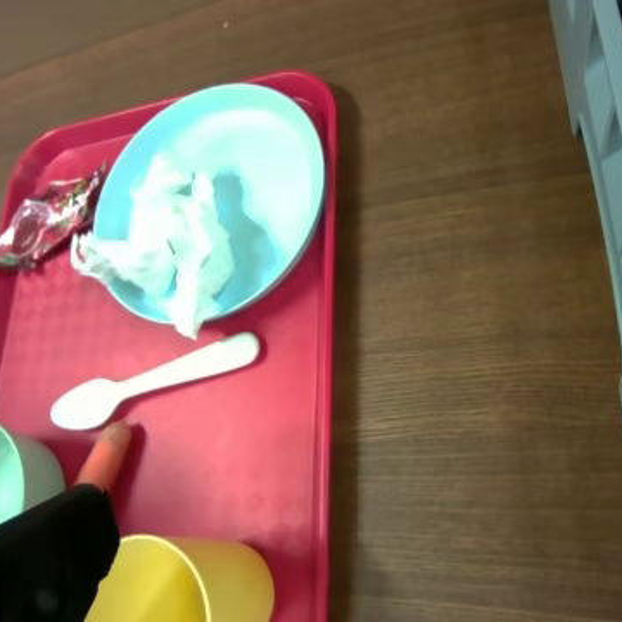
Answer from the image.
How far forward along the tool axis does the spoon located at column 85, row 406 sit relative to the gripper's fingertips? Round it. Around 25 cm.
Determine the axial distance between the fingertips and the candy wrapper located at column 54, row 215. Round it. Around 36 cm.
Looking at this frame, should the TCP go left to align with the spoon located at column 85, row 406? Yes.
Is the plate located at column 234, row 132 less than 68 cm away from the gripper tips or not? Yes.
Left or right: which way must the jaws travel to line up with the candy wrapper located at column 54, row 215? Left.
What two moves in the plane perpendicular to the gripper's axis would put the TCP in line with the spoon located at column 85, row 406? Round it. Left 20 cm and down 15 cm.
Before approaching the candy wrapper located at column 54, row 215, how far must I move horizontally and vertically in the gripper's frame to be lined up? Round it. Left 26 cm and down 4 cm.
